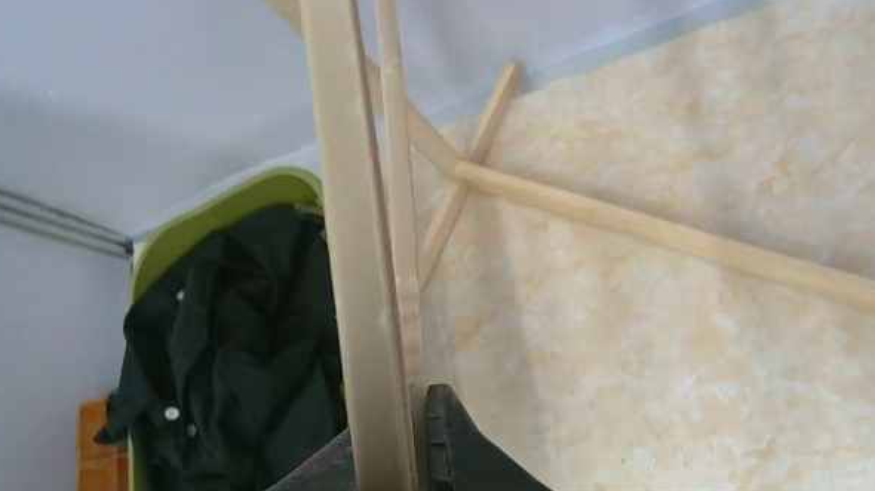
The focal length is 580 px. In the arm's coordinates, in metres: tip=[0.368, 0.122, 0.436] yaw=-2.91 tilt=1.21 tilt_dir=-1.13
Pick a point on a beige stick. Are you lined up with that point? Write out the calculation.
Beige stick: pixel (854, 290)
Going straight down, the gripper lands at: (655, 451)
Offset right in the image ≈ 0.163 m
Offset up in the image ≈ 0.117 m
Image right, in the arm's axes = (cos(yaw), sin(yaw)) = (cos(-2.91), sin(-2.91)) = (-0.973, -0.230)
Image up, in the arm's axes = (-sin(yaw), cos(yaw)) = (0.230, -0.973)
Move = offset right × image right + offset up × image up = 0.163 × (-0.973, -0.230) + 0.117 × (0.230, -0.973) = (-0.132, -0.151) m
Target = tip + move = (0.368, 0.122) + (-0.132, -0.151) = (0.236, -0.029) m
Length of the move = √((-0.132)² + (-0.151)²) = 0.201 m
Lined up (within 0.02 m)? 0.201 ≥ 0.02, so no
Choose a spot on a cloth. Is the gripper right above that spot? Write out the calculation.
Cloth: pixel (229, 396)
Going straight down, the gripper lands at: (655, 451)
Offset right in the image ≈ -0.306 m
Offset up in the image ≈ 0.043 m
Image right, in the arm's axes = (cos(yaw), sin(yaw)) = (cos(-2.91), sin(-2.91)) = (-0.973, -0.230)
Image up, in the arm's axes = (-sin(yaw), cos(yaw)) = (0.230, -0.973)
Move = offset right × image right + offset up × image up = -0.306 × (-0.973, -0.230) + 0.043 × (0.230, -0.973) = (0.308, 0.029) m
Target = tip + move = (0.368, 0.122) + (0.308, 0.029) = (0.676, 0.151) m
Length of the move = √(0.308² + 0.029²) = 0.309 m
Lined up (within 0.02 m)? 0.309 ≥ 0.02, so no
